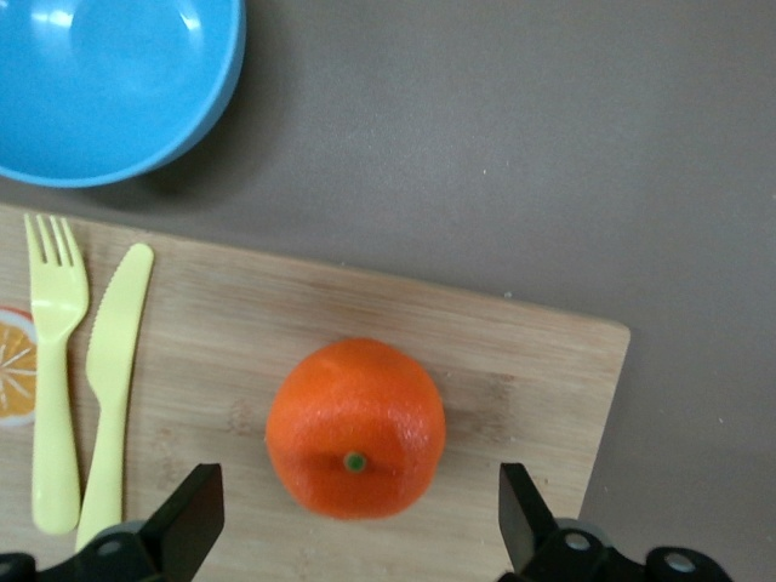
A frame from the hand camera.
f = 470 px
1. In terms of depth, which comes first from the camera: the orange or the yellow fork? Answer in a sentence.
I'd say the orange.
2. Determine whether the orange is narrower than 13 centimeters. (yes/no)
Yes.
